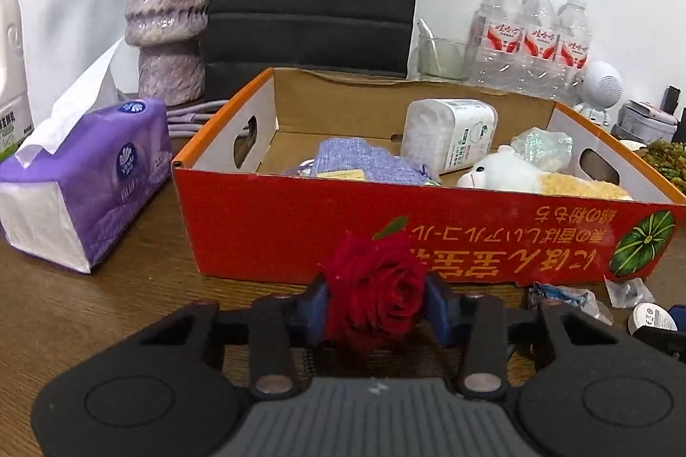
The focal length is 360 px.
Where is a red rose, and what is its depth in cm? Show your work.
Location: (377, 283)
Opposite edges: (373, 238), (376, 348)
Apparent size = sqrt((376 - 373)^2 + (348 - 238)^2) = 110 px
Physical size: about 4.4 cm
Distance from the camera = focal length * physical size / apparent size = 360 * 4.4 / 110 = 14.4 cm
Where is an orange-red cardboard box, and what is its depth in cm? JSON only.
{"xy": [429, 240], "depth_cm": 17.6}
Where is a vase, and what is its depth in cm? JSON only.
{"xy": [167, 16], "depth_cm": 36.0}
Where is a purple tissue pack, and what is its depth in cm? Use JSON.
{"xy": [86, 178], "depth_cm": 15.5}
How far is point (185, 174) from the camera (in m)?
0.147
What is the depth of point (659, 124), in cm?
50.0
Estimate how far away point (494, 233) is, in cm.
17.6
